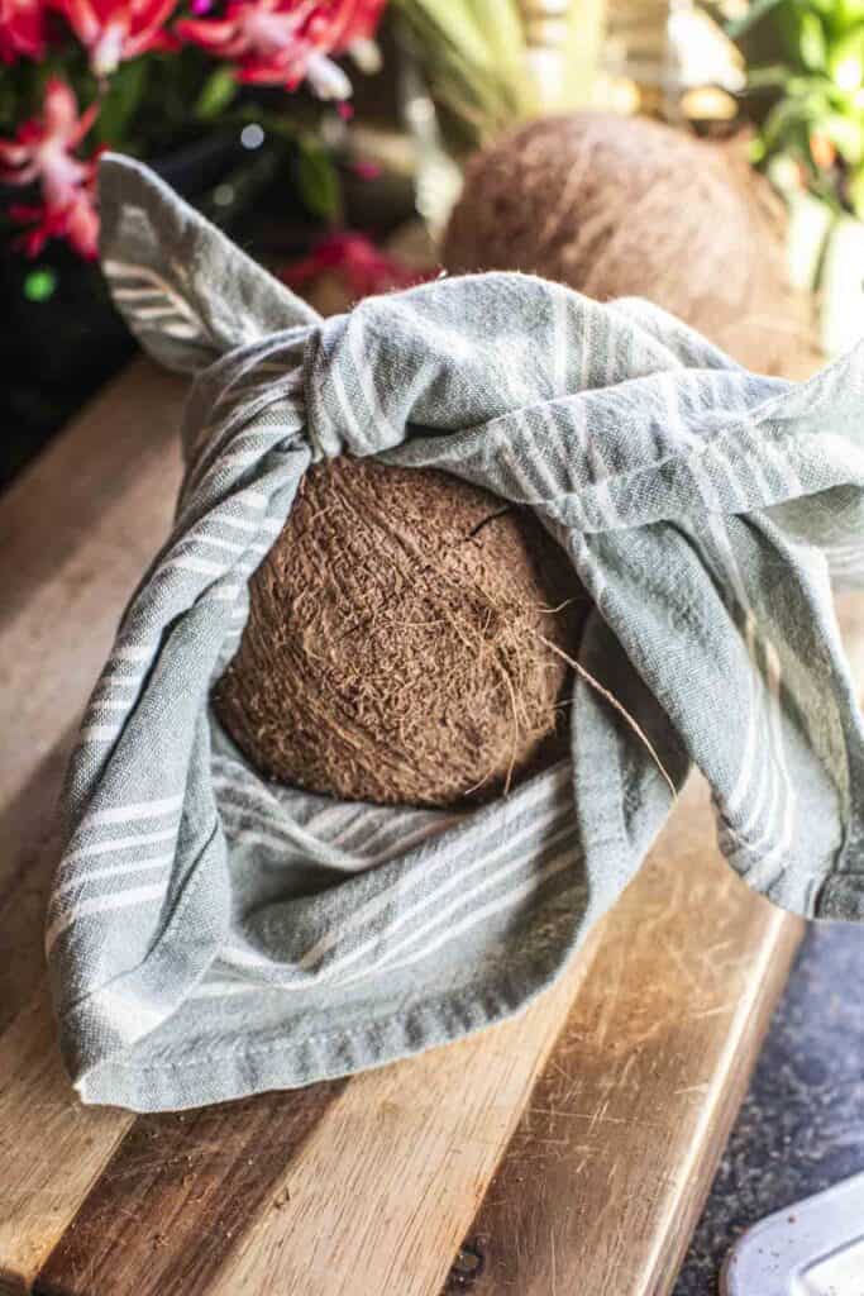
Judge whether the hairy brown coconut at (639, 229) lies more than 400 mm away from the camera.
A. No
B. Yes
B
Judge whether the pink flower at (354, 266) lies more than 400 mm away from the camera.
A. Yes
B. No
A
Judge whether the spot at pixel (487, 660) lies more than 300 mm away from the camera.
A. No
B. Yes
B
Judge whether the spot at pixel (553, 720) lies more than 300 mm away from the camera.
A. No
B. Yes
B
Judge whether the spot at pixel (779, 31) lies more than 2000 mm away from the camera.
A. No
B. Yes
A
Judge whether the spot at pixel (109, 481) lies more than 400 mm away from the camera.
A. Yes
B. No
A
